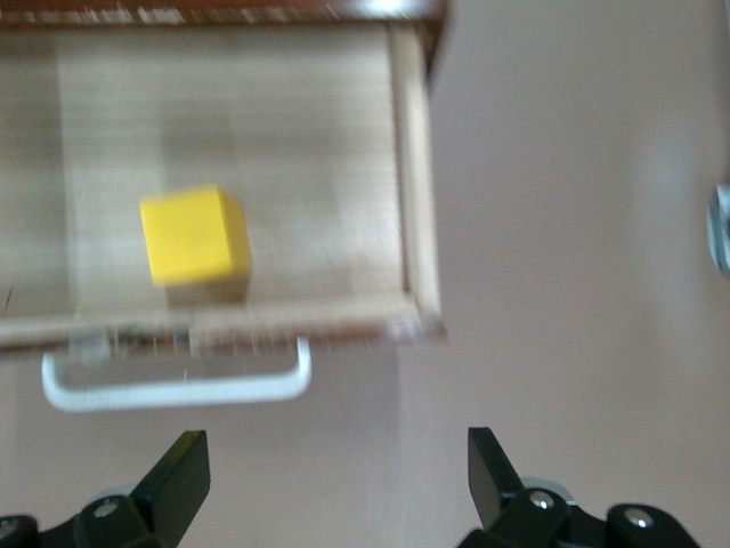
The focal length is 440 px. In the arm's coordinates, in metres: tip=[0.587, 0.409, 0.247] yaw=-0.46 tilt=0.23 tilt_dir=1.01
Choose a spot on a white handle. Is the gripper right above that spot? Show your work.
White handle: at (288, 385)
Going straight down, the gripper lands at: (348, 371)
Offset right in the picture ≈ -0.035 m
Offset up in the picture ≈ 0.005 m (as if seen from straight overhead; perspective puts the point's pixel below the landing spot)
Picture right, in the arm's axes = (cos(yaw), sin(yaw)) = (cos(-0.46), sin(-0.46)) = (0.896, -0.444)
Picture up, in the arm's axes = (-sin(yaw), cos(yaw)) = (0.444, 0.896)
Move = offset right × picture right + offset up × picture up = -0.035 × (0.896, -0.444) + 0.005 × (0.444, 0.896) = (-0.029, 0.020) m
Goal = tip + move = (0.587, 0.409) + (-0.029, 0.020) = (0.558, 0.429) m
Length of the move = √((-0.029)² + 0.020²) = 0.035 m
Lined up (within 0.02 m)? 0.035 ≥ 0.02, so no
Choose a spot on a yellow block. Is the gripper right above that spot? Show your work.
Yellow block: at (196, 236)
Going straight down, the gripper lands at: (348, 371)
Offset right in the picture ≈ -0.084 m
Offset up in the picture ≈ 0.093 m
Picture right, in the arm's axes = (cos(yaw), sin(yaw)) = (cos(-0.46), sin(-0.46)) = (0.896, -0.444)
Picture up, in the arm's axes = (-sin(yaw), cos(yaw)) = (0.444, 0.896)
Move = offset right × picture right + offset up × picture up = -0.084 × (0.896, -0.444) + 0.093 × (0.444, 0.896) = (-0.034, 0.121) m
Goal = tip + move = (0.587, 0.409) + (-0.034, 0.121) = (0.553, 0.530) m
Length of the move = √((-0.034)² + 0.121²) = 0.126 m
Lined up (within 0.02 m)? 0.126 ≥ 0.02, so no
